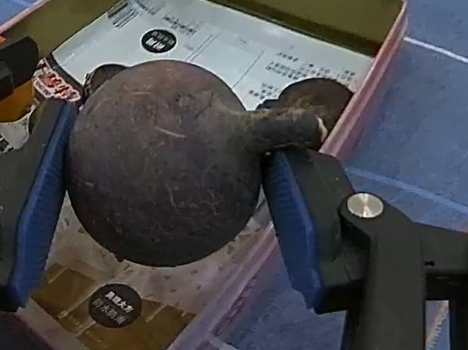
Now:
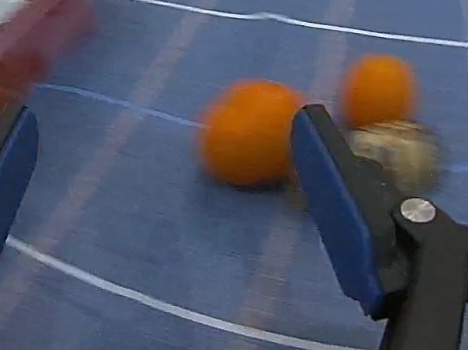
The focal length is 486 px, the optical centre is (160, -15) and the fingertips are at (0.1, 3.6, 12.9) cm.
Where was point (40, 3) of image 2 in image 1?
[377, 66]
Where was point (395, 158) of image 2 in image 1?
out of view
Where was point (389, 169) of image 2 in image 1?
out of view
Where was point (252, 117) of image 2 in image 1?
out of view
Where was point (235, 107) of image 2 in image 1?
out of view
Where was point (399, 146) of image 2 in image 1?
out of view
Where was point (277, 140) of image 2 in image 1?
out of view
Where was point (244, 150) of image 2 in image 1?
out of view
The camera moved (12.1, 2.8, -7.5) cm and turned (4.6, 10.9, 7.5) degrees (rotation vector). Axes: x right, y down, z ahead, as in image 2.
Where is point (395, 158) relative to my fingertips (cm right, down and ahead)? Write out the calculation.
Match in image 1: out of view, so can't triangulate
Depth ≈ 16.0 cm
Right of the camera ≈ 8.9 cm
Down from the camera ≈ 6.6 cm
From the fingertips = (right, down, depth) − fingertips = (8.9, 6.6, 16.0) − (0.1, 3.6, 12.9) = (8.8, 3.0, 3.1) cm
Between the fingers? no
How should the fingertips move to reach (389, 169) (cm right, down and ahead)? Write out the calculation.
Match in image 1: out of view, so can't triangulate
Depth ≈ 15.8 cm
Right of the camera ≈ 8.6 cm
Down from the camera ≈ 6.9 cm
From the fingertips = (right, down, depth) − fingertips = (8.6, 6.9, 15.8) − (0.1, 3.6, 12.9) = (8.5, 3.3, 2.9) cm
Between the fingers? no
